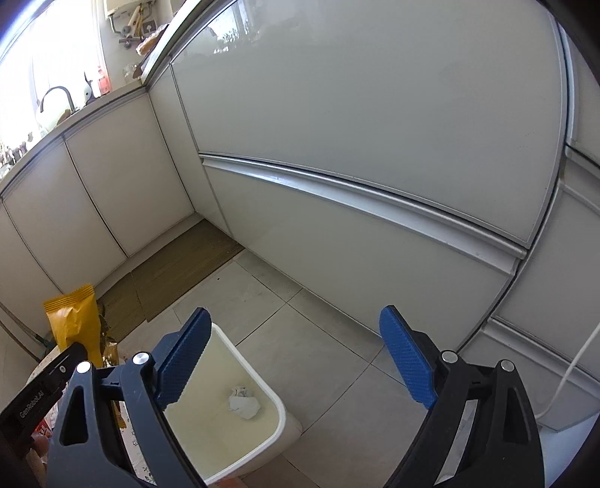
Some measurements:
[request] Is the distance from the camera to the crumpled grey wrapper at 244,404 smaller than the distance from the camera to the surface at 165,299? Write 1 for yes and 0 for no.
[reply] 1
[request] The surface at 204,384 — depth? Give it in centimeters.
[reply] roughly 37.6 centimeters
[request] Depth of the surface at 312,214 from the viewer? Give it in centimeters.
[reply] roughly 36.5 centimeters
